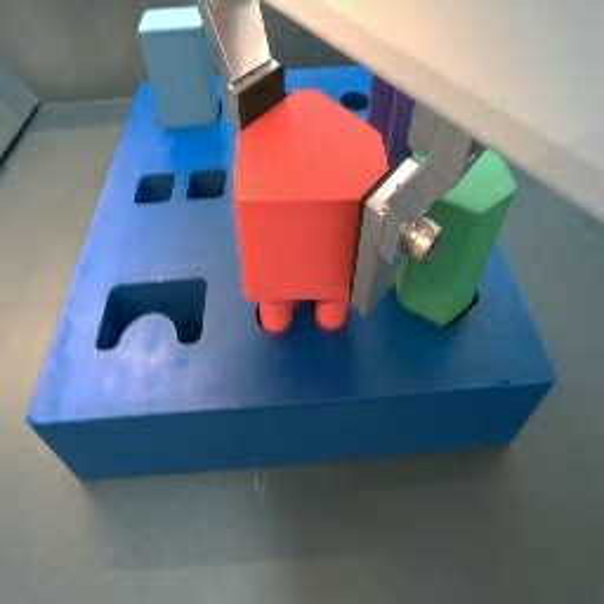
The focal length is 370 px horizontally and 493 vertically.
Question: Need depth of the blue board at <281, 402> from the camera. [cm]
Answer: 15.6

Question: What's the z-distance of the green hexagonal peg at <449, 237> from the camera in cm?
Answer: 14.8

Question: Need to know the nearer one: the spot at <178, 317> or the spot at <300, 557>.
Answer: spot at <300, 557>

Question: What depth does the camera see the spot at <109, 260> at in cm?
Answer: 19.8

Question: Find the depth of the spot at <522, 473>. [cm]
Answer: 18.8

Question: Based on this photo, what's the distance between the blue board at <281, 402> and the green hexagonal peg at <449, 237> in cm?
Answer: 8.5

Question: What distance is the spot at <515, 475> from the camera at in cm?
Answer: 18.8

